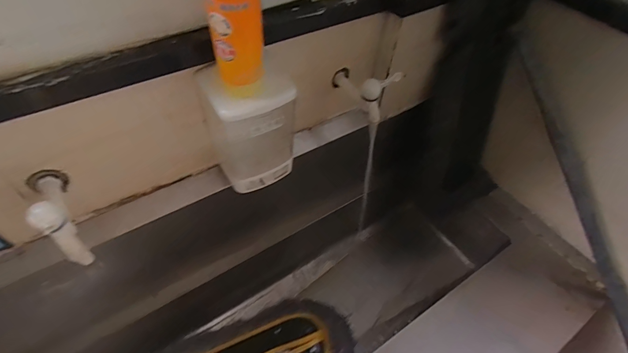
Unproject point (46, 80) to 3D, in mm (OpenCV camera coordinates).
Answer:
(-287, -103, 369)

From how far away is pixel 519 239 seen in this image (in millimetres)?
834

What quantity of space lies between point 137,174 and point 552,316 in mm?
889

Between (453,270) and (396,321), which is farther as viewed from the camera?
(453,270)

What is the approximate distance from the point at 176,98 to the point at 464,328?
28.96 inches

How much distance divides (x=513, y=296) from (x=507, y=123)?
387 mm

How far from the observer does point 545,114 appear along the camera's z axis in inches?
27.18

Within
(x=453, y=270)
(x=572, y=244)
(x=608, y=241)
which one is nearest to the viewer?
(x=608, y=241)

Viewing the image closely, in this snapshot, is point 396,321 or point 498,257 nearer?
point 498,257

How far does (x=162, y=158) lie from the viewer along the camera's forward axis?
21.93 inches

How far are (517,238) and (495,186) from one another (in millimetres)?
151

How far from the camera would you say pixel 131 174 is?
1.791 ft

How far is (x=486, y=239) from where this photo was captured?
0.893 m

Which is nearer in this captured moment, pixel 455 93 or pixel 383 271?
pixel 455 93

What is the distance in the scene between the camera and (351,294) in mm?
968

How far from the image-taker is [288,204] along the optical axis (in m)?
0.935

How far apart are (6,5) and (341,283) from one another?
88.4 cm

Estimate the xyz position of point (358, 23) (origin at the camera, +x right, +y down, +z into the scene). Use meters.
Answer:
(0.074, -0.255, 0.575)

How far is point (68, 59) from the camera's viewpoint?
0.392m

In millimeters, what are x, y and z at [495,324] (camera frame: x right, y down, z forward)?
(402, 326, 762)

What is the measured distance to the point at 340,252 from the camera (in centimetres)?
102.2

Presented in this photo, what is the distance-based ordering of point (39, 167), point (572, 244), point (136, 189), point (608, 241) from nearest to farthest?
point (39, 167) → point (136, 189) → point (608, 241) → point (572, 244)

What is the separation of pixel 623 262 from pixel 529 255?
0.171 meters
